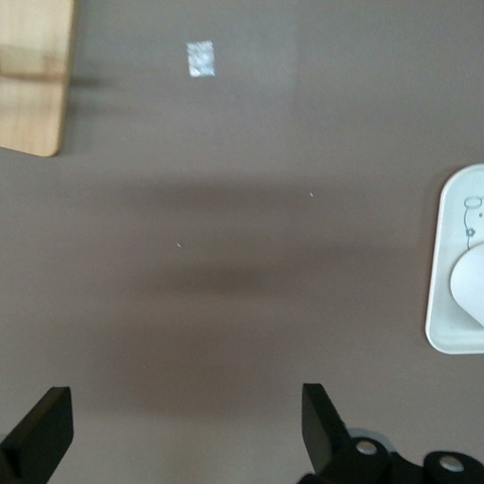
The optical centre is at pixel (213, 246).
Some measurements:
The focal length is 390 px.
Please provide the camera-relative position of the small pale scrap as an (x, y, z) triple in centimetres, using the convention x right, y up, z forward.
(-1.2, 18.7, 37.1)

